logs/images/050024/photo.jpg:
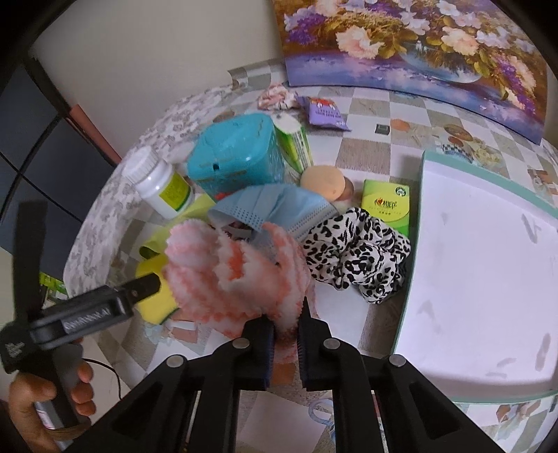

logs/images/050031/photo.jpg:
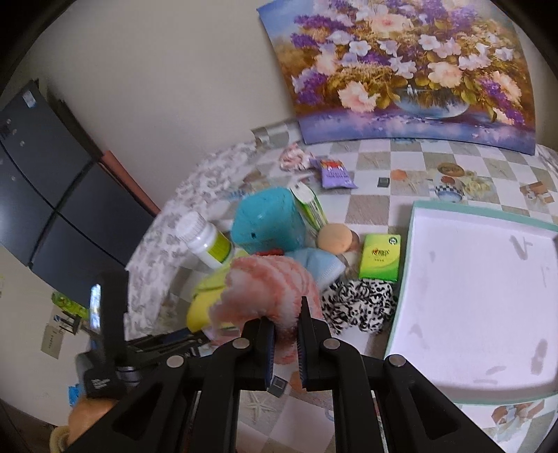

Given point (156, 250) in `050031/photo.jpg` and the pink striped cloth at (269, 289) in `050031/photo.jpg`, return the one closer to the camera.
the pink striped cloth at (269, 289) in `050031/photo.jpg`
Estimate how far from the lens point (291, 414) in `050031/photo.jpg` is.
18.7 centimeters
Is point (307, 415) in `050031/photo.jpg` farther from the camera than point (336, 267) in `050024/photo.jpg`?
yes
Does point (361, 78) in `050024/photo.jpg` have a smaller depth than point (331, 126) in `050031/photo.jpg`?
yes
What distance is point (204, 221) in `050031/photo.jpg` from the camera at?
31.3 centimeters
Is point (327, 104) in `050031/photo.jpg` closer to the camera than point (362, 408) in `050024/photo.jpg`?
no
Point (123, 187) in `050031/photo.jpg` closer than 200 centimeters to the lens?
yes
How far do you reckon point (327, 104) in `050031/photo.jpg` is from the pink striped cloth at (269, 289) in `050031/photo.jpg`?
45.2 centimeters
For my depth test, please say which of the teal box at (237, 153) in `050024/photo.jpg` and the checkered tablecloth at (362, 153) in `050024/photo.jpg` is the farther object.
the checkered tablecloth
